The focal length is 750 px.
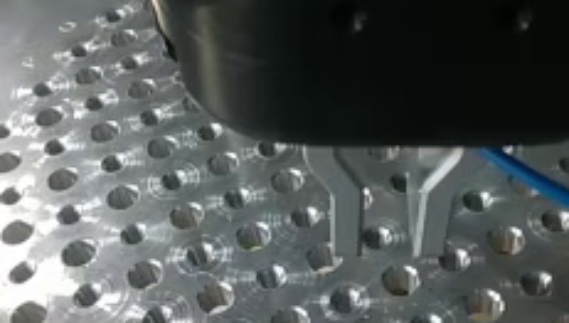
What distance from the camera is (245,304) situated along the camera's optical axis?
0.179 metres

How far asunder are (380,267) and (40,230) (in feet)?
0.300

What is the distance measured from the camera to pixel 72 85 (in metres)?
0.245

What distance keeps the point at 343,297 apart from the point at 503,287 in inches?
1.48

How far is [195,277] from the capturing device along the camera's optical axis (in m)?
0.186

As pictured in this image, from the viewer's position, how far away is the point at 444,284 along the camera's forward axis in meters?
0.174

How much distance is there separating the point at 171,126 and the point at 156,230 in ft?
0.128

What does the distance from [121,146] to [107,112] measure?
17mm

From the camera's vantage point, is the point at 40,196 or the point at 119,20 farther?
the point at 119,20

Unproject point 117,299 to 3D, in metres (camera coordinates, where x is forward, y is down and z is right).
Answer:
(0.184, 0.034, -0.041)

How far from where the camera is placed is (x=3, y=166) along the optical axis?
0.223m

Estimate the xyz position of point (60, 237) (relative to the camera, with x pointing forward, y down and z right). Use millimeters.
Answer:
(201, 20, -59)

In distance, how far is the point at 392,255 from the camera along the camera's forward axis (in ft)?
0.598

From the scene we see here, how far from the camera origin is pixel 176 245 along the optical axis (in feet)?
0.636

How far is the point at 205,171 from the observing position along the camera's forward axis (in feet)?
0.690

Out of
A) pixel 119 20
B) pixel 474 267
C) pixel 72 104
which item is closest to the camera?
pixel 474 267

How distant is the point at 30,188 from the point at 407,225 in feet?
0.348

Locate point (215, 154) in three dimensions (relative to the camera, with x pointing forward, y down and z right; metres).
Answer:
(0.215, -0.002, -0.020)

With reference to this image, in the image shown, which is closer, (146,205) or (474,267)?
(474,267)

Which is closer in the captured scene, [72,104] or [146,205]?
[146,205]

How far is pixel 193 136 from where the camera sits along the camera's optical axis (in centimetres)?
22.1

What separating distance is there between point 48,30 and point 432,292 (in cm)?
16.7

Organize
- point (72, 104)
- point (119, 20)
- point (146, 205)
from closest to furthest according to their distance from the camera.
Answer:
point (146, 205) → point (72, 104) → point (119, 20)
